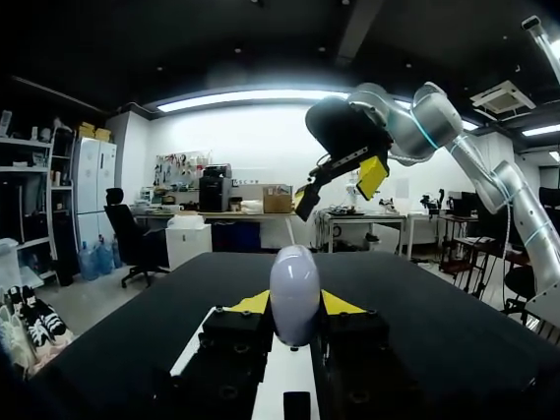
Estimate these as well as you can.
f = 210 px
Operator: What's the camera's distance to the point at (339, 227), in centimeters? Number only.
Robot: 281.7
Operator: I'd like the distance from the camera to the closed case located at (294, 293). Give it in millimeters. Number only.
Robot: 82
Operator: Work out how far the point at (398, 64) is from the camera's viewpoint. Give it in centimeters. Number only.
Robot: 231.1
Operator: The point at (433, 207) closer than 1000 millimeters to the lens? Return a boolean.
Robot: False
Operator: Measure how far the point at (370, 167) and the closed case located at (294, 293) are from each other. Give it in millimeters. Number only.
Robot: 147
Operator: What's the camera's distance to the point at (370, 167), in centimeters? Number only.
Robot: 18.0
